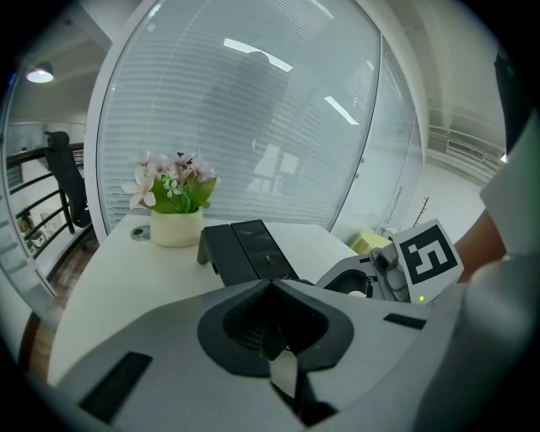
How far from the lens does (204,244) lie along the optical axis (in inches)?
6.37

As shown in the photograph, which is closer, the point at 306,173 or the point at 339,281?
the point at 339,281

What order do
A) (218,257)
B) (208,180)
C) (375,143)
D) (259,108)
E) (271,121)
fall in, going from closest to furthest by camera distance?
(218,257)
(208,180)
(259,108)
(271,121)
(375,143)

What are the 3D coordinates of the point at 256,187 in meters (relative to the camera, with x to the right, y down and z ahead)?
(-0.052, -0.101, 0.431)

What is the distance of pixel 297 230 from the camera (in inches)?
19.70

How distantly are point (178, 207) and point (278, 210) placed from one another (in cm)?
36.2

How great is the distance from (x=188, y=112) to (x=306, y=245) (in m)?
0.533

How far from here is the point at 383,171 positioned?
0.749 m

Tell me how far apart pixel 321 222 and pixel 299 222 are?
151mm

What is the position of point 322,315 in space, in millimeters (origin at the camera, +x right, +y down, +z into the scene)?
(25, 48, 51)

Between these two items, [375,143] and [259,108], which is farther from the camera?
[375,143]

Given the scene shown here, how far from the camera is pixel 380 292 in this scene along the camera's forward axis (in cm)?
11.6

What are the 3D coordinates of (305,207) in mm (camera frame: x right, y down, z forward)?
(153, -44, 564)

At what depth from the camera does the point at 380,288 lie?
11.9cm

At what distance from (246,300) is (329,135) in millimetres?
601

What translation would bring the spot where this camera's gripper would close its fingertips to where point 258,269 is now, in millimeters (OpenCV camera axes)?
(-26, 21, 61)

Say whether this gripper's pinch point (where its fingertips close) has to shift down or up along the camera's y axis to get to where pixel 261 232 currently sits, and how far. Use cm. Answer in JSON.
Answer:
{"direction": "up", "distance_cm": 2.6}

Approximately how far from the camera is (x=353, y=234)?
0.897 meters

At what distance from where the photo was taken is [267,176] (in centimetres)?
43.0

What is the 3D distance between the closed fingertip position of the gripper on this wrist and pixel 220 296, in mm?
56

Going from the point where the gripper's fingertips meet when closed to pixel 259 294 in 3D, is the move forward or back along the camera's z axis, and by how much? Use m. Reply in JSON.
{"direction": "back", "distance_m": 0.023}

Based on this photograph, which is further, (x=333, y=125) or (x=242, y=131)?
(x=333, y=125)

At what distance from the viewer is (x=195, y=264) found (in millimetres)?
219

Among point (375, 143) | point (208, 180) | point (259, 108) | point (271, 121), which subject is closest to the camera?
point (208, 180)

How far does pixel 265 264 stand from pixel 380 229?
1693mm

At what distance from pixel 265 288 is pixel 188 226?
22.1 centimetres

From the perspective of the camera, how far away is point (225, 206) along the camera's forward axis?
16.29 inches
